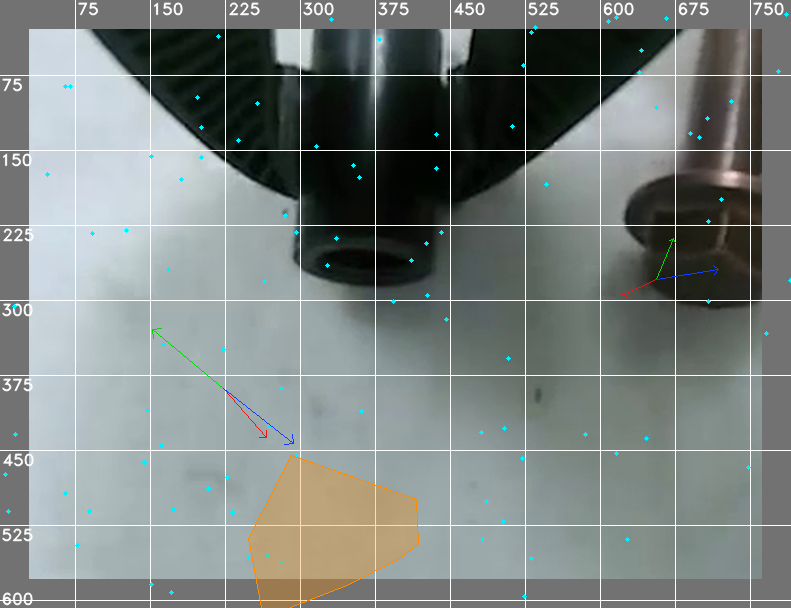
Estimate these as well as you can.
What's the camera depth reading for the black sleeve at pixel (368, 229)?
Looks like 10.9 centimeters.
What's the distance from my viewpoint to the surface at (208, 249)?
Roughly 12.4 centimeters from the viewpoint.
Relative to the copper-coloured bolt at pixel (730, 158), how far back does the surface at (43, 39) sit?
3.4 centimeters, approximately.
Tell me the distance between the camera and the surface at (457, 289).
11.7 centimeters, roughly.
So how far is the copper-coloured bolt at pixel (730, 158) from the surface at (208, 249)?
Close to 7.0 centimeters.
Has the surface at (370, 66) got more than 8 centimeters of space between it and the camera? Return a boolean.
True
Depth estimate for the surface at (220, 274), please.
Close to 12.3 centimeters.
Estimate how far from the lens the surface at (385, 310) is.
Roughly 11.8 centimeters from the viewpoint.
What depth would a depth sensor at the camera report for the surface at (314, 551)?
It's 10.9 centimeters away.
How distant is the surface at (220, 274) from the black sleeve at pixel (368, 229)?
roughly 2.6 centimeters
